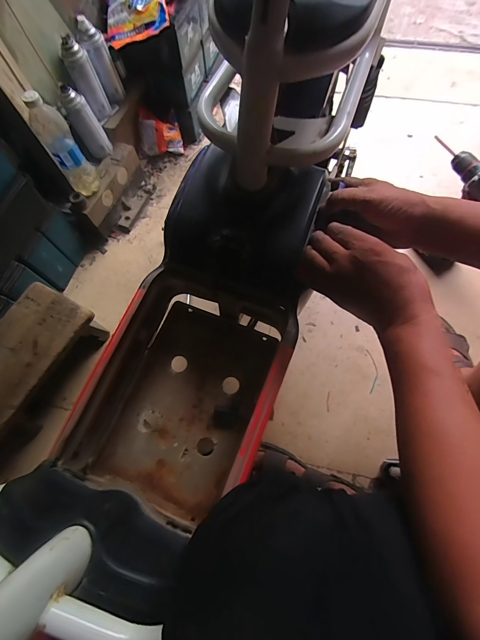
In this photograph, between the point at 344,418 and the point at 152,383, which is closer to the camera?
the point at 152,383

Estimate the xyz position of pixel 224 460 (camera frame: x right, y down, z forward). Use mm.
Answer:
(-26, 237, 511)

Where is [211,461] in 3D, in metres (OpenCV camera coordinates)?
(-0.048, 0.236, 0.507)

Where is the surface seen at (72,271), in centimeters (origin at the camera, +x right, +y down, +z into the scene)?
(-46.4, -13.4, 84.0)

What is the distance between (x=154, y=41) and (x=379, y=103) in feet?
2.51

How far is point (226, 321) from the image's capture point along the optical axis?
564 mm

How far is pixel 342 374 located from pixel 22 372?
2.224 ft

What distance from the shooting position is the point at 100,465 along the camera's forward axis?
50.6 centimetres

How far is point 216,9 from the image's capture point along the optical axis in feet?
0.97

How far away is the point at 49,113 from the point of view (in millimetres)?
611

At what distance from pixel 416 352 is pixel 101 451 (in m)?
0.50

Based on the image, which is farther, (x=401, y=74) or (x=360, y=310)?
(x=401, y=74)

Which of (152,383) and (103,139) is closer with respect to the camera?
(152,383)

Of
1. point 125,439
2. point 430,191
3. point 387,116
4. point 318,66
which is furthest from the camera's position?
point 387,116

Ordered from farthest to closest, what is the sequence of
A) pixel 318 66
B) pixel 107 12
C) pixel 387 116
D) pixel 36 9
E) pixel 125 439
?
pixel 387 116 > pixel 107 12 > pixel 36 9 > pixel 125 439 > pixel 318 66

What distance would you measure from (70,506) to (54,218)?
672mm

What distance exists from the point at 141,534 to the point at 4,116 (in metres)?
0.82

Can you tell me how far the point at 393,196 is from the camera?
0.36 meters

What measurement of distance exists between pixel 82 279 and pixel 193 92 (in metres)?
0.64

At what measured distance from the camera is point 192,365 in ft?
1.84

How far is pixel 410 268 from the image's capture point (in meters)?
0.31

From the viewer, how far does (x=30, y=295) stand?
2.154ft

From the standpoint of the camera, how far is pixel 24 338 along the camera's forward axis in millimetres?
622
